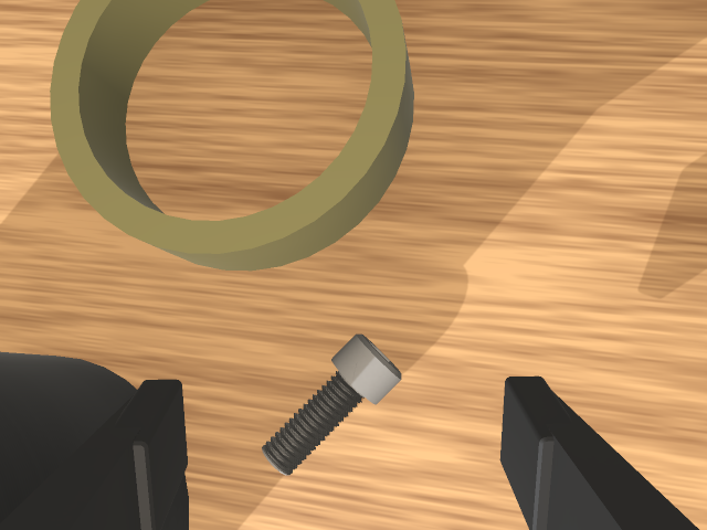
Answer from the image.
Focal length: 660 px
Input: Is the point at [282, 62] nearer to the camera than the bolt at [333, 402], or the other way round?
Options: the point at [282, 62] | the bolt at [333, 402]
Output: the bolt at [333, 402]
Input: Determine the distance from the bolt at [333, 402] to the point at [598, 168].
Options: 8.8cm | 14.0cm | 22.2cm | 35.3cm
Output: 8.8cm
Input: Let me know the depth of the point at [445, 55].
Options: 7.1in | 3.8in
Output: 7.1in
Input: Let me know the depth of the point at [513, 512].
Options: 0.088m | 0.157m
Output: 0.157m
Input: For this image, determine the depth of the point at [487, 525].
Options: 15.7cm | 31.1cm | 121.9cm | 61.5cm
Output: 15.7cm
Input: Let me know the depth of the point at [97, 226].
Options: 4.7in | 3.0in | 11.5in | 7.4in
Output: 7.4in
